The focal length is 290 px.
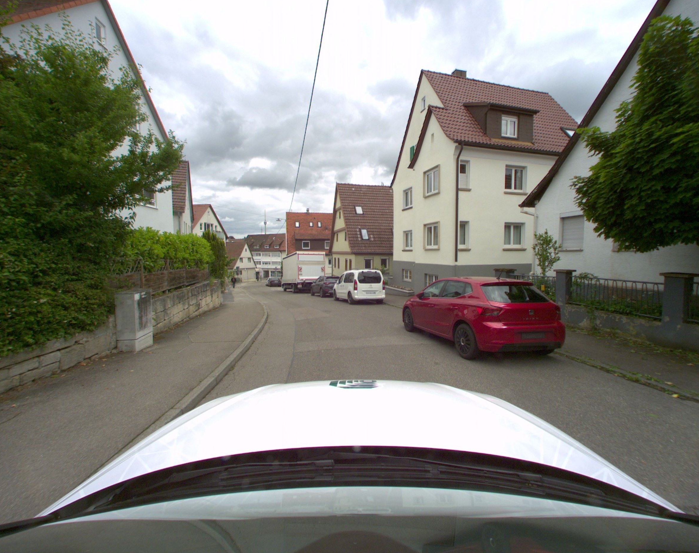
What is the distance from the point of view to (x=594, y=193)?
543cm

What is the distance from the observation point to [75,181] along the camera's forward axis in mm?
4167

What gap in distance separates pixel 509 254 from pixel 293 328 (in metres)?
12.0

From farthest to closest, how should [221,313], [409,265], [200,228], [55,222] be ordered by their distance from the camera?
[200,228] > [409,265] > [221,313] > [55,222]

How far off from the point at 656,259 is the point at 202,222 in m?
44.6

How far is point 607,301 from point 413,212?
13.4 meters

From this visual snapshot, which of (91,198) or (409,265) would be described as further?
(409,265)

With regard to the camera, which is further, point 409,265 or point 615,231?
point 409,265

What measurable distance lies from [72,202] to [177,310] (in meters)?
4.30

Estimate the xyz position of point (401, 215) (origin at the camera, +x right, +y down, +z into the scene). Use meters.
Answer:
(3.75, -4.36, 20.78)

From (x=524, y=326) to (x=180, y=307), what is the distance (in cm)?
865

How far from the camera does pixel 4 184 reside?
343 centimetres

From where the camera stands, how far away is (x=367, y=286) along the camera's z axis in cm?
1442

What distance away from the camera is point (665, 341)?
539cm

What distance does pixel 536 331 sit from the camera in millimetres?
4697

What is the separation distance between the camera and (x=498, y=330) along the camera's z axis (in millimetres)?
4600

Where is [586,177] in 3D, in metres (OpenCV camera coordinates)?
(4.79, -1.97, 5.77)

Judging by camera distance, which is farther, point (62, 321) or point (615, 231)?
point (615, 231)

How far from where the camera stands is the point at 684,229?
431 cm

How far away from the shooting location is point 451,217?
13759mm

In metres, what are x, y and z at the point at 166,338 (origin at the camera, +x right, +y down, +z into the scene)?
(-4.23, 1.40, 6.67)

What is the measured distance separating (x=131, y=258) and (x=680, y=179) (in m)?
9.44

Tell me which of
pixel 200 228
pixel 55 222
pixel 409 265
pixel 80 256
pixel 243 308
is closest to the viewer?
pixel 55 222
